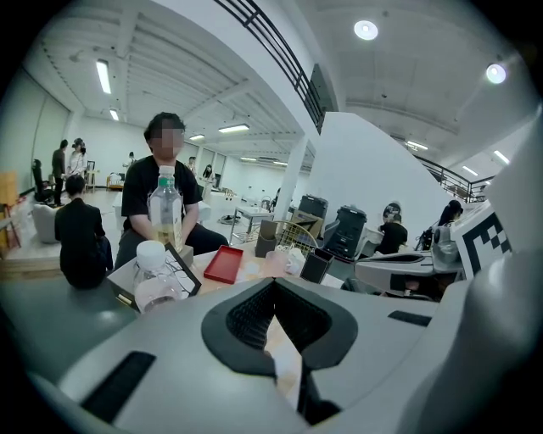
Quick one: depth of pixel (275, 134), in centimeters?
330.9
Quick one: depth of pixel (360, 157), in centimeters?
259.6
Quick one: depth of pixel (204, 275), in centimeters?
34.9
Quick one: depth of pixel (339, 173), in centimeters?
282.9
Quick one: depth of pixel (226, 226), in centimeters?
312.5
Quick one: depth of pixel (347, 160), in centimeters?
274.2
